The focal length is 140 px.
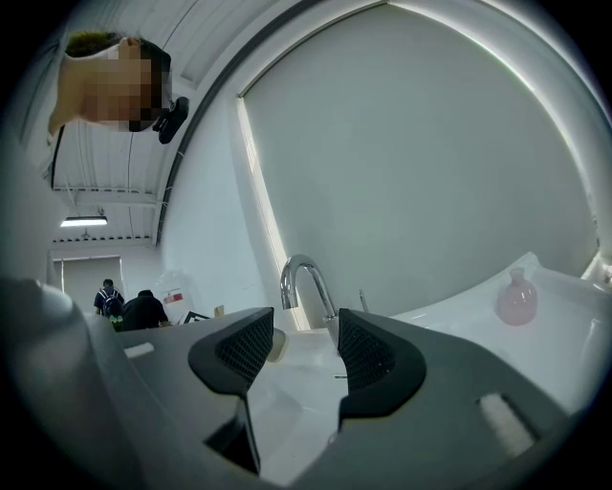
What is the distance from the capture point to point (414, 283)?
38.6cm

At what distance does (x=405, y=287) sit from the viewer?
0.400m

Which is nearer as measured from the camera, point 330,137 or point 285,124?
point 330,137

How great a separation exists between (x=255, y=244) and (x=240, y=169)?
378 mm

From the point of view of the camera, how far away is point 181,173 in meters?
1.270

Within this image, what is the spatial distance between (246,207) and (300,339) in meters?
0.529

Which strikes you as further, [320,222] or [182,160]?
[182,160]

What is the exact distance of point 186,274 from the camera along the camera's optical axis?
107.6cm

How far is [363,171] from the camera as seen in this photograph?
0.461 meters

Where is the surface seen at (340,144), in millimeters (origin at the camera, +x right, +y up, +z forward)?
(135, 374, 498)

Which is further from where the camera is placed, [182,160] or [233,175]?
[182,160]

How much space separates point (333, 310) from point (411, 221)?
354mm

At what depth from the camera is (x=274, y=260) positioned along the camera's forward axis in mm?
580

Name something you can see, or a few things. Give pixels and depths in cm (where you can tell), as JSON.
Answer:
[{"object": "tap", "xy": [290, 284], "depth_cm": 20.3}, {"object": "bottle", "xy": [516, 297]}]

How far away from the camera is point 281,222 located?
663 millimetres

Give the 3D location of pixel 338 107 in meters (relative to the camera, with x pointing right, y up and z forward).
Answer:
(0.137, 0.575, 0.487)

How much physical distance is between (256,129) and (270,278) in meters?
0.911

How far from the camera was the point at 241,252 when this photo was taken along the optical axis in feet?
1.832
